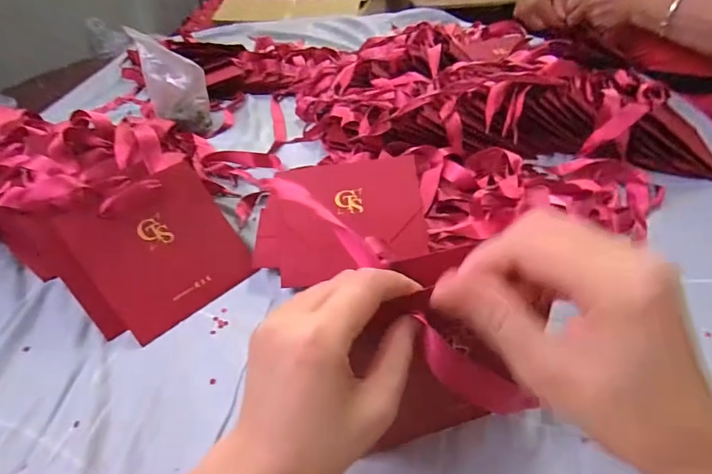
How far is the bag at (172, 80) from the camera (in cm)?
63.8
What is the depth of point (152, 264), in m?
0.390
